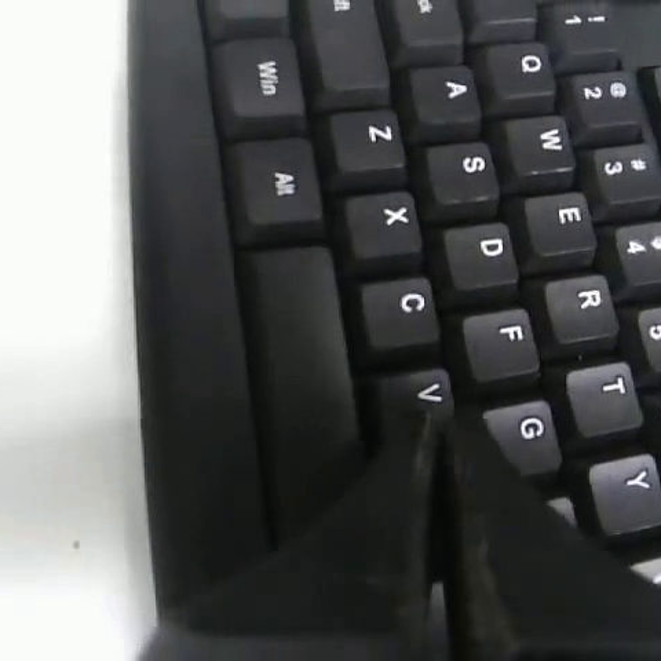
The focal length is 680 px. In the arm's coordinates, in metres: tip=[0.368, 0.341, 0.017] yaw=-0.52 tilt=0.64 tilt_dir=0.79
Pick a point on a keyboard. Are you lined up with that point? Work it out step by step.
Keyboard: pixel (495, 210)
Where the gripper would land if lowered straight down: (430, 492)
Error right in the image ~ 0.015 m
Error up in the image ~ 0.059 m
Image right, in the arm's axes = (cos(yaw), sin(yaw)) = (cos(-0.52), sin(-0.52)) = (0.868, -0.497)
Image up, in the arm's axes = (-sin(yaw), cos(yaw)) = (0.497, 0.868)
Move = error right * image right + error up * image up = 0.015 * (0.868, -0.497) + 0.059 * (0.497, 0.868) = (0.042, 0.044) m
Target = tip + move = (0.368, 0.341) + (0.042, 0.044) = (0.410, 0.385) m
Distance to move = sqrt(0.042**2 + 0.044**2) = 0.061 m
Lined up (within 0.02 m)? 0.061 >= 0.02, so no
